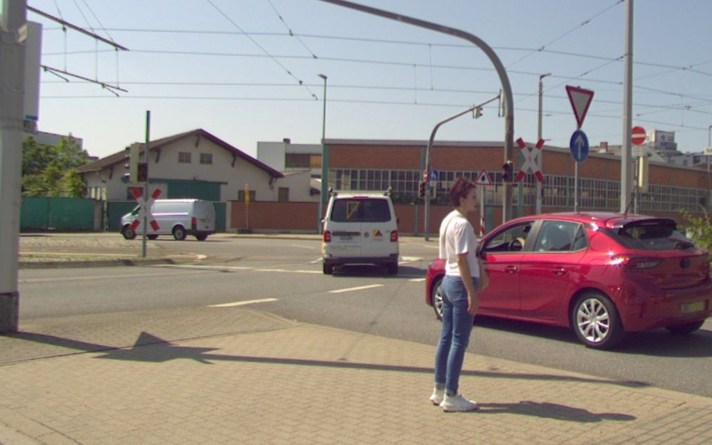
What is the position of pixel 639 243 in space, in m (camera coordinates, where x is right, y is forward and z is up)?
(2.90, 7.07, -0.22)

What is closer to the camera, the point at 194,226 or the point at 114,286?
the point at 114,286

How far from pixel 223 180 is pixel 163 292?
44.2 metres

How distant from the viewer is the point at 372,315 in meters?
11.4

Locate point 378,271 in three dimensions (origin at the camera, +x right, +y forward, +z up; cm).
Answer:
(56, 1665, -110)

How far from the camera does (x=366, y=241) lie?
16.5 meters

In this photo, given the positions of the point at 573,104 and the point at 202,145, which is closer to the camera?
the point at 573,104

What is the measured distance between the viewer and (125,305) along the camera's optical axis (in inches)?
520

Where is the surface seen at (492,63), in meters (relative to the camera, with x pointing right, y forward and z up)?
(3.83, 19.48, 4.32)

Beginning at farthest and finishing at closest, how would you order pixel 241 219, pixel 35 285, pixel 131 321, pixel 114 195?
pixel 114 195 → pixel 241 219 → pixel 35 285 → pixel 131 321

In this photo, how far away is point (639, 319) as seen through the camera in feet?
22.4

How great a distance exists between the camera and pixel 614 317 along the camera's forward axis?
7.04 metres

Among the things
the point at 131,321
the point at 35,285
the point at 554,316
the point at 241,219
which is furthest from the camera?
the point at 241,219

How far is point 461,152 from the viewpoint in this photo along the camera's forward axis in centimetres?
4310

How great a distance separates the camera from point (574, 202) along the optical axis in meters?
46.4

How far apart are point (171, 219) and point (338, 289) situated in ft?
69.9

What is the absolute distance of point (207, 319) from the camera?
35.6 ft

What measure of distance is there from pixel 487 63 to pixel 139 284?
34.6 ft

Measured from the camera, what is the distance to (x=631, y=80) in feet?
59.1

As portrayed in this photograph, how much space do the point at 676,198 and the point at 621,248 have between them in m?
54.3

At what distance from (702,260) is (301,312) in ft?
22.6

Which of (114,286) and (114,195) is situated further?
(114,195)

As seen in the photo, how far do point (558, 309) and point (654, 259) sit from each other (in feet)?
4.12
